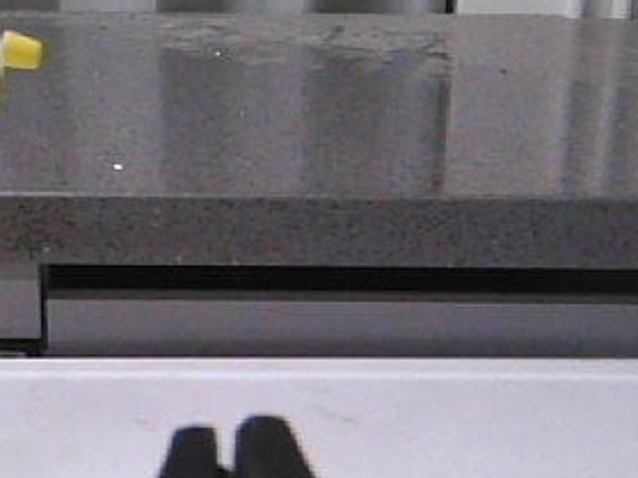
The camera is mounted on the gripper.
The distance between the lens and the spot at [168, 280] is 62cm.
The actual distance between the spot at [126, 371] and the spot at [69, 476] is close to 10cm.
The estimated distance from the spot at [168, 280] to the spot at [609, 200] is 24cm.
